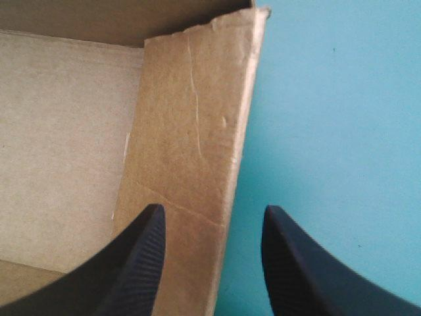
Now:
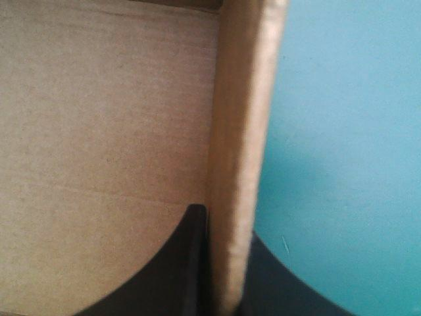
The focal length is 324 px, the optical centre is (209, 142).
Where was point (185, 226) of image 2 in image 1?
on the gripper
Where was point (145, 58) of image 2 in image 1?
[121, 81]
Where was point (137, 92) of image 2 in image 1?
[112, 101]
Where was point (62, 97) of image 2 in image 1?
[64, 98]
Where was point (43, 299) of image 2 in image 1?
[20, 239]
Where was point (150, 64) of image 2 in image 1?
[124, 85]
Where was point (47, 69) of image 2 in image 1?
[59, 79]
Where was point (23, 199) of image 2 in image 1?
[24, 163]
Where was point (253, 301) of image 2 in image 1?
on the gripper
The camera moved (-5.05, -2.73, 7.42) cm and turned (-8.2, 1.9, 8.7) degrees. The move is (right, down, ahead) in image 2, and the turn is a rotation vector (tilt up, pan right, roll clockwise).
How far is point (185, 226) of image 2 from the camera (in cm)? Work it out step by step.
Same point in image 1: it moves with the camera, so can't triangulate
Estimated depth ≈ 10.0 cm
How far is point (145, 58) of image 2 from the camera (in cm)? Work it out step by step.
Same point in image 1: (121, 81)
Lens distortion: small
Corrected for the turn = (121, 81) rotated by (8.2, -1.9, -8.7) degrees = (94, 46)
Parallax in x = 94 - 145 = -51 px
Pixels from centre = 94 - 209 = -115 px
Depth = (focal length · move right - pixels from centre · move ahead) / parallax = (324 · (-5.05) - (-115) · 7.42) / (-51) = (-1636.2 - (-853.3)) / (-51) = -782.9 / (-51) = 15.4 cm
